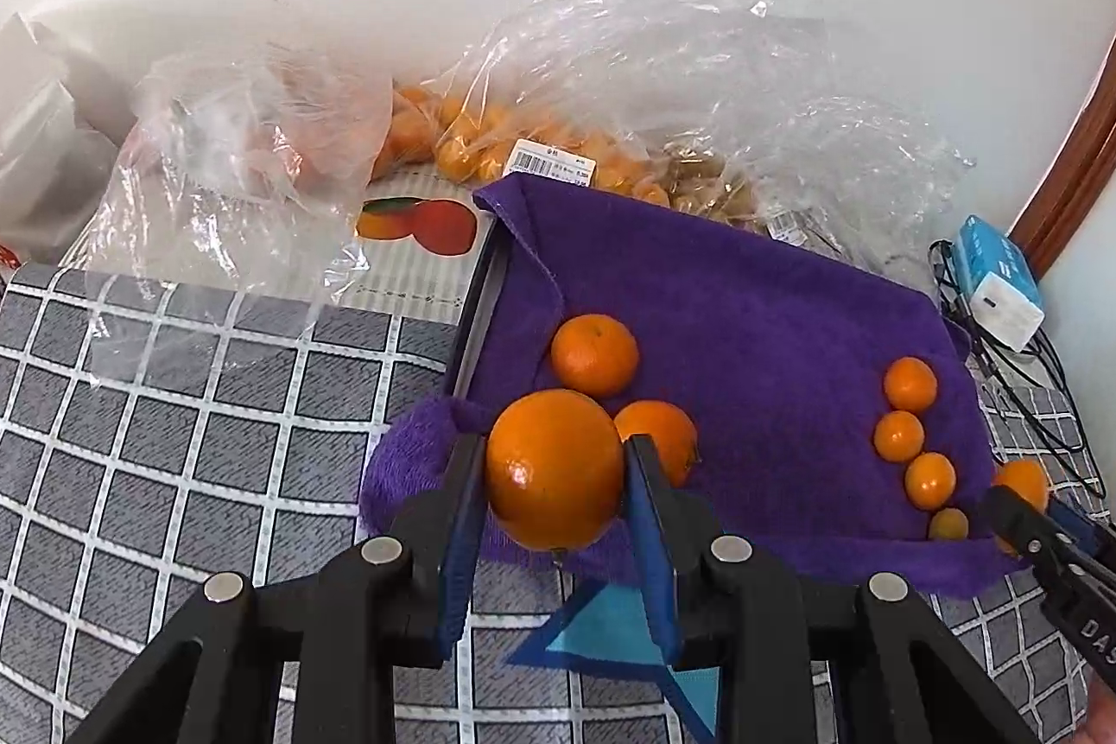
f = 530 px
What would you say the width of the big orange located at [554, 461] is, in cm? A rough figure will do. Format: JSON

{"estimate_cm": 3}

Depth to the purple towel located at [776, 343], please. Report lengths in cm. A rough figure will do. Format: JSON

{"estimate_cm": 31}

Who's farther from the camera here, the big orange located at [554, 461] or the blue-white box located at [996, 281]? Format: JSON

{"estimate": "blue-white box"}

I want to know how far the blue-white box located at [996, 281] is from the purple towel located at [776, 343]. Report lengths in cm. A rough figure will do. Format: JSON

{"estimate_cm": 30}

